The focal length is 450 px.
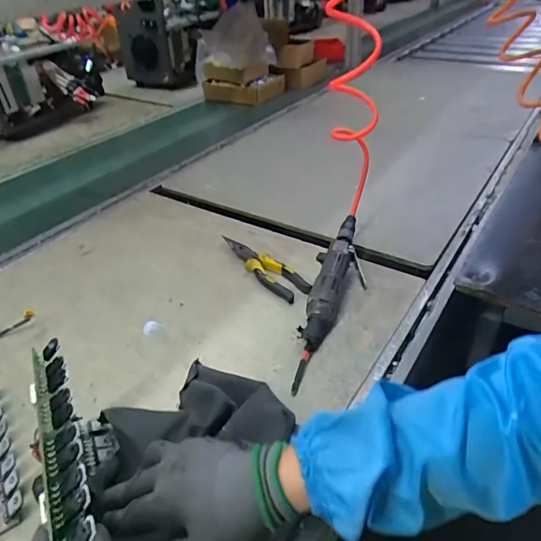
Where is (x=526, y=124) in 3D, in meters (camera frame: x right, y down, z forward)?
(0.661, -0.377, 1.159)

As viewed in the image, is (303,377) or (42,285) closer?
(303,377)

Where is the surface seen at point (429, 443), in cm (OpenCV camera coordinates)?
(11.5, 12.6, 32.6)

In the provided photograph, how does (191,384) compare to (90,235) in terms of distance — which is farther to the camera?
(90,235)

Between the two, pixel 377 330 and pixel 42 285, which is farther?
pixel 42 285

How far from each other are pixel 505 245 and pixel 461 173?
42.8 centimetres

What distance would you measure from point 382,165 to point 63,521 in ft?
3.073

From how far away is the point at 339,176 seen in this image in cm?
133.7

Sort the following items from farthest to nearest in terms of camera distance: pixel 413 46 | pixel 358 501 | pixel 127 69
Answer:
pixel 413 46, pixel 127 69, pixel 358 501

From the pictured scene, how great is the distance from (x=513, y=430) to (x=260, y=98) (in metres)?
1.390

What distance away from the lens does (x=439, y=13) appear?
2.271 metres

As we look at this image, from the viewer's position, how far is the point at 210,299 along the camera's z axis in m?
0.669

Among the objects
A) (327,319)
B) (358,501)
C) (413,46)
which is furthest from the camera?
(413,46)

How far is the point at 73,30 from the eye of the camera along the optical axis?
128.4cm

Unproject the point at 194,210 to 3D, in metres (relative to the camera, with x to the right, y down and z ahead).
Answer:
(-0.148, -0.115, 0.872)

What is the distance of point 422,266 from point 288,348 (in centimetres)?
27.5

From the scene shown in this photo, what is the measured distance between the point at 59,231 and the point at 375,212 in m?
0.596

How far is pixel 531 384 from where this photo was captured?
31.2 cm

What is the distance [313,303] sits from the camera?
59.3 cm

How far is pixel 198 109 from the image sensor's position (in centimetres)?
128.8

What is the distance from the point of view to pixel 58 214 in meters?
0.927

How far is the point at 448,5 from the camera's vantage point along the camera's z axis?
7.800 feet

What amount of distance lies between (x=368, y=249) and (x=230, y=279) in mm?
237
